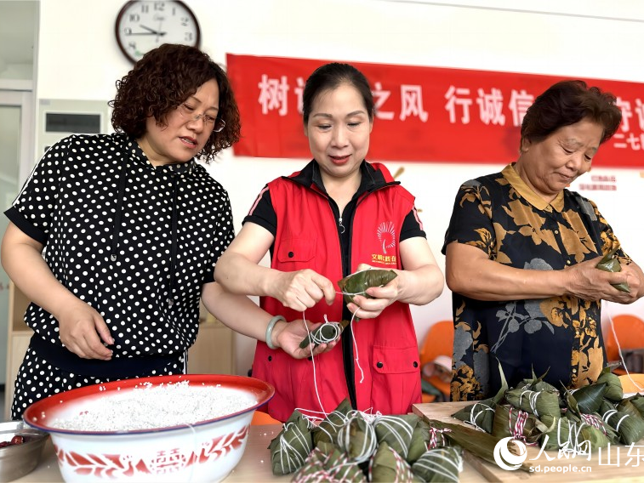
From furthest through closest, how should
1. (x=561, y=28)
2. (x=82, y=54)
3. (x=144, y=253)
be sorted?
(x=561, y=28) → (x=82, y=54) → (x=144, y=253)

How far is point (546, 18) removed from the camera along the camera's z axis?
3713mm

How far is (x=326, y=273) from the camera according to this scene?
55.5 inches

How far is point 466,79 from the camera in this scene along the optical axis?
356 centimetres

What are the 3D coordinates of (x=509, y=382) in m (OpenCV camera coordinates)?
(0.56, 0.42, 1.54)

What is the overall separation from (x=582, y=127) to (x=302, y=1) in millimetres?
2391

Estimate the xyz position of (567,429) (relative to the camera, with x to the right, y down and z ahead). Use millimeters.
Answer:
(541, 415, 1131)

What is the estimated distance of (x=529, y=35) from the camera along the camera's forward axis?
12.1ft

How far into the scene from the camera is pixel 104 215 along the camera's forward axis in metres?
1.42

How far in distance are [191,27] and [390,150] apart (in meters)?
1.49

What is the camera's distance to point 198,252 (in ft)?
4.98

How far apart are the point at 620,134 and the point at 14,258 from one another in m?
3.96

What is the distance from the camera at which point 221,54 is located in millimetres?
3276

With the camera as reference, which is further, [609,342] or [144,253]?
[609,342]

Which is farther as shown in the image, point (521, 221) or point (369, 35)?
point (369, 35)

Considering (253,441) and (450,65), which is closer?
(253,441)

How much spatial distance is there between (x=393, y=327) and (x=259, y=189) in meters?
2.09

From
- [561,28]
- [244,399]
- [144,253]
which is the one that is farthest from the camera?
[561,28]

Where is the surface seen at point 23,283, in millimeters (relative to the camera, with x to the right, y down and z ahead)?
(-782, 110, 1357)

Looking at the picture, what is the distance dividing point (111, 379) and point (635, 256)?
12.6 ft

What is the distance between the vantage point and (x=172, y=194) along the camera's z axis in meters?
1.52

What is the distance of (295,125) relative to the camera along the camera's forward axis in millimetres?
3318

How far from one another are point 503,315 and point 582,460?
533 mm
